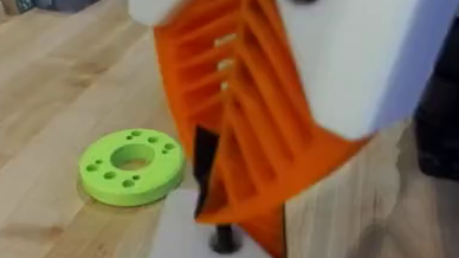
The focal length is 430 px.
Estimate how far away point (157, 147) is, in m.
0.396
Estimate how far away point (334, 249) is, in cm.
34.7
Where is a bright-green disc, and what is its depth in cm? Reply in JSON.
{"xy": [133, 161], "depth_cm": 40.2}
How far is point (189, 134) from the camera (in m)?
0.157
